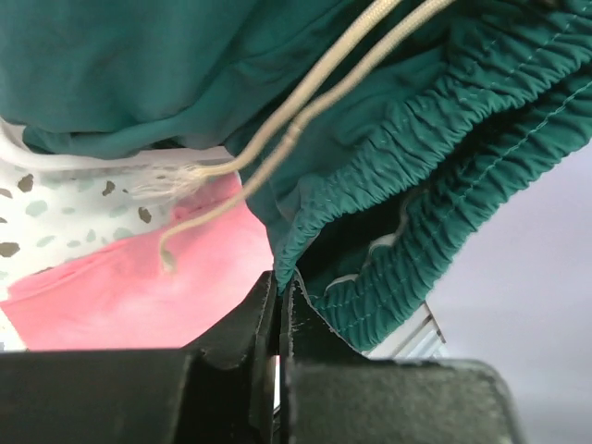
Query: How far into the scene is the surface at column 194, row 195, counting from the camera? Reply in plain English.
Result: I'd estimate 44.3 cm.
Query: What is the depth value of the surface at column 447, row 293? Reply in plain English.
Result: Roughly 57.7 cm.
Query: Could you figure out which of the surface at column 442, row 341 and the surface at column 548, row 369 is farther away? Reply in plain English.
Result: The surface at column 442, row 341.
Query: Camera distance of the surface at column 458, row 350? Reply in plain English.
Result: Roughly 59.4 cm.
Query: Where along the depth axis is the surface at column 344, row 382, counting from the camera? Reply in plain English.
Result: 3.2 cm or so.
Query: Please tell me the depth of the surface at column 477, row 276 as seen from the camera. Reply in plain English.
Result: 52.9 cm, roughly.
